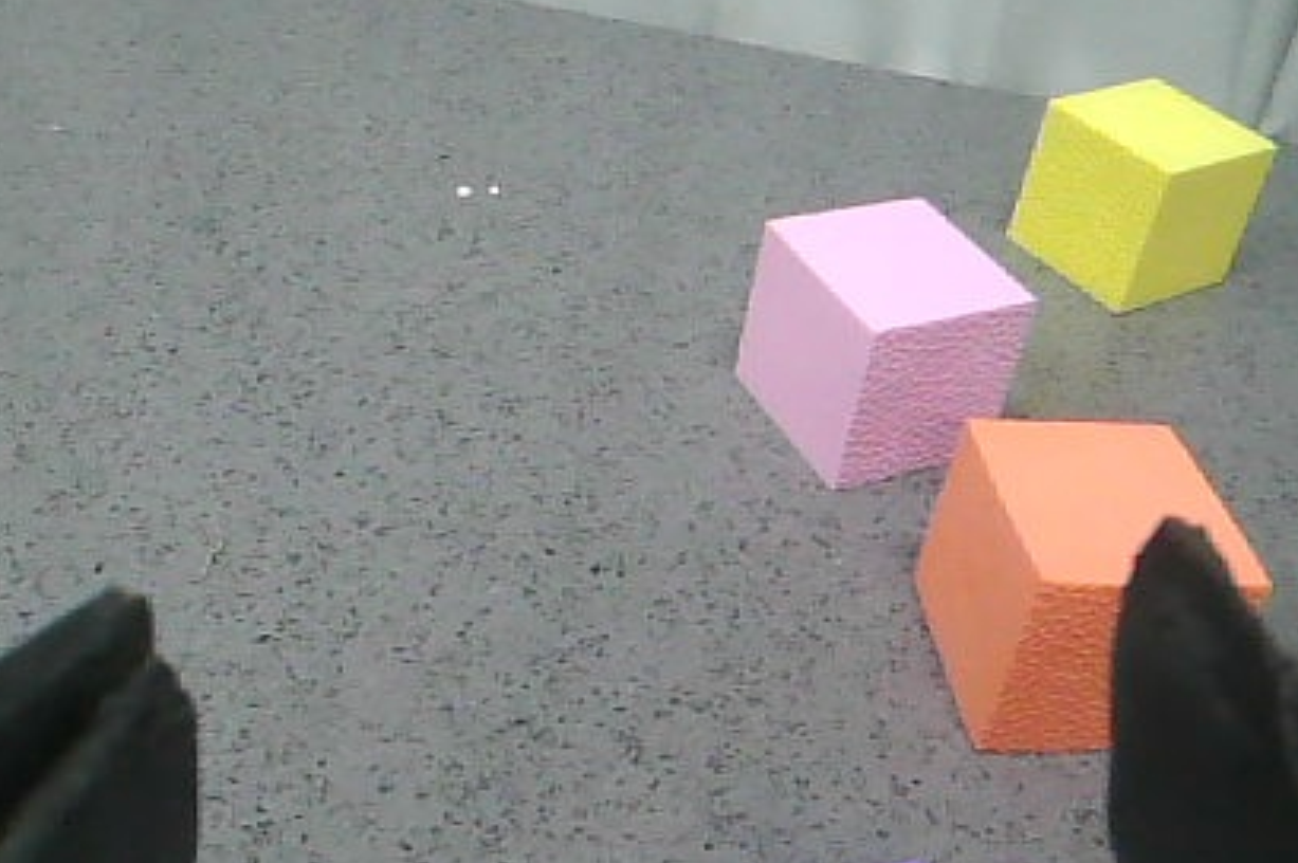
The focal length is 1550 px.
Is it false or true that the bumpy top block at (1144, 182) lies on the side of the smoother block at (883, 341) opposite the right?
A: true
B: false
B
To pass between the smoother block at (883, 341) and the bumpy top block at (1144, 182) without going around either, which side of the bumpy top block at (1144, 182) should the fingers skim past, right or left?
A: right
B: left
B
